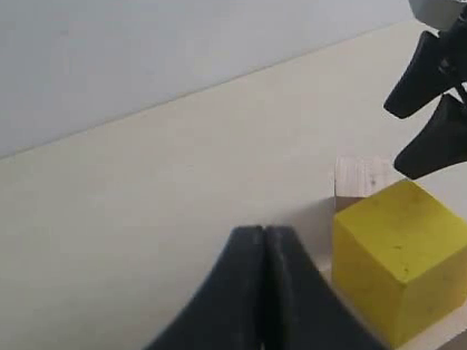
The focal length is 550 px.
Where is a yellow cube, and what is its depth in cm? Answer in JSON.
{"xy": [405, 254], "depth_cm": 30.0}
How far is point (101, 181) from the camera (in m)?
0.57
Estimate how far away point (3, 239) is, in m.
0.52
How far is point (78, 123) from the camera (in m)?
0.64
